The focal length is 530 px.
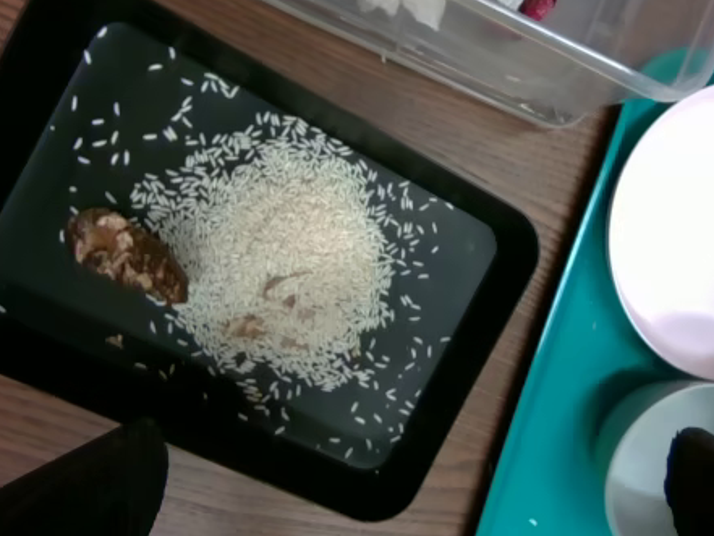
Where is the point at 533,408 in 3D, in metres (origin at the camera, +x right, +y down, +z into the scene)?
(0.111, 0.088, 0.319)

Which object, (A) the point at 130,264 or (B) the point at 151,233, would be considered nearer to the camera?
(A) the point at 130,264

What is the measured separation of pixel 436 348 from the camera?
31.2 centimetres

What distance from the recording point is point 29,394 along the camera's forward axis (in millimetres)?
303

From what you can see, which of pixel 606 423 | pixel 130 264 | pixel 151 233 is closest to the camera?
pixel 130 264

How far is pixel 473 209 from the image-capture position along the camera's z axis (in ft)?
0.986

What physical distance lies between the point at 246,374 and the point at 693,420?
0.269 meters

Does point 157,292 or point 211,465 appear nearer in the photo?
point 157,292

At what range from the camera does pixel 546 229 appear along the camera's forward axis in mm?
311

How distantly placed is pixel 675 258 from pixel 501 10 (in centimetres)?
21.0

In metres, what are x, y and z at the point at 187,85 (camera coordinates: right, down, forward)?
(-0.089, -0.097, 0.290)

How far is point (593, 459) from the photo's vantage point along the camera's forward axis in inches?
12.78

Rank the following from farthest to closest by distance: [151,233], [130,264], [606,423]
[606,423], [151,233], [130,264]

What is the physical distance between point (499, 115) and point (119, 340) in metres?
0.249

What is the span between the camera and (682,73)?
0.208 meters

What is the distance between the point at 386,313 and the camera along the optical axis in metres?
0.307

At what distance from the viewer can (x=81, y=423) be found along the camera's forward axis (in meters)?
0.305

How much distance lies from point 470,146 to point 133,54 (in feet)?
0.616

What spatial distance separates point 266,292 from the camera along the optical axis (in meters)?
0.299

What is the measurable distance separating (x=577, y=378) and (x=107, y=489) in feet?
0.971

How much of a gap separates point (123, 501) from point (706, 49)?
0.251 meters

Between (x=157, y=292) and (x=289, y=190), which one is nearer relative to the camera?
(x=157, y=292)

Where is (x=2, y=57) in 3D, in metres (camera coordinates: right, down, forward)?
(-0.153, -0.092, 0.246)
